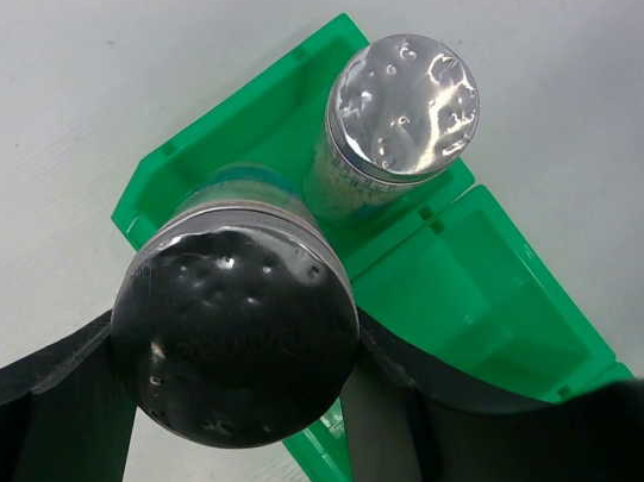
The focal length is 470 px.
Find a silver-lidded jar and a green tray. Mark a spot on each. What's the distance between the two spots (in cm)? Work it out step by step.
Silver-lidded jar: at (401, 117), depth ≈ 17.7 cm
Green tray: at (507, 325), depth ≈ 31.5 cm
Gap in the image plane ≈ 15.3 cm
Depth gap = 31.5 - 17.7 = 13.8 cm
Total distance = sqrt(gap in the image plane^2 + depth gap^2) = sqrt(15.3^2 + 13.8^2) = 20.6 cm
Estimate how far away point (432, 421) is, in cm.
6.5
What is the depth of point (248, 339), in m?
0.10
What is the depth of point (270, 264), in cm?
10.2
